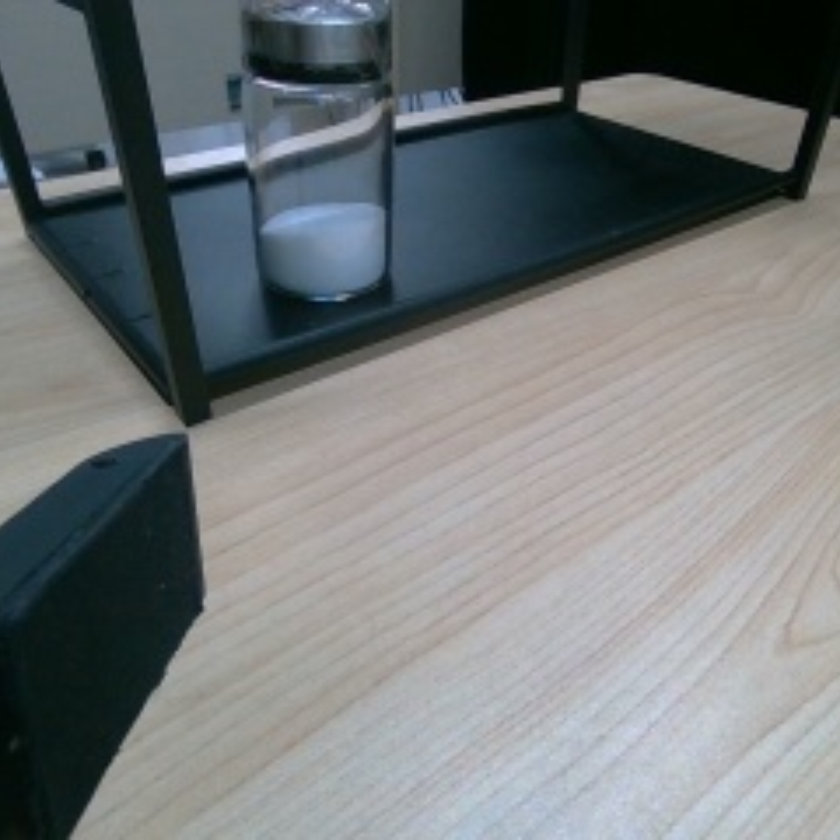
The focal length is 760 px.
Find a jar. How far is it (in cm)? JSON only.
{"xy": [316, 43], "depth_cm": 26.6}
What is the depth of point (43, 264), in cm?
37.3
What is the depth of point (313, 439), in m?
0.266
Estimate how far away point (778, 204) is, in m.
0.470
